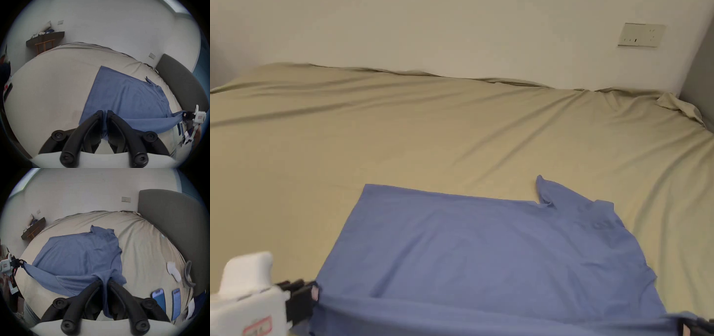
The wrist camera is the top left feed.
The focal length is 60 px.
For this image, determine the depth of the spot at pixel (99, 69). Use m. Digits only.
0.426
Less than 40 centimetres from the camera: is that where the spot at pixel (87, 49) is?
No.
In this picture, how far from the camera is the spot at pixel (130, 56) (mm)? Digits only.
1129
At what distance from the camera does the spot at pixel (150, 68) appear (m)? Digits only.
1.038
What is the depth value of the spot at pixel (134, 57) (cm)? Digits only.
113.9
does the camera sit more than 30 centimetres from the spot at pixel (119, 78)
Yes.
